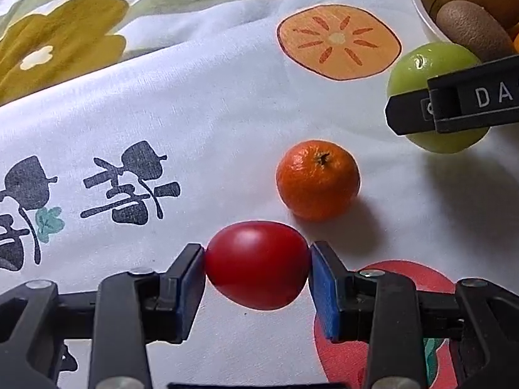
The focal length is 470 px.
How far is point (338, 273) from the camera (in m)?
0.115
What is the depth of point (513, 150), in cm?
24.7
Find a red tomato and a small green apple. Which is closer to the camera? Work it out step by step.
Red tomato: pixel (257, 263), depth ≈ 13.2 cm
Small green apple: pixel (431, 59), depth ≈ 21.3 cm
Comparison: 13.2 < 21.3
Answer: red tomato
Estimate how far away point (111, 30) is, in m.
0.597
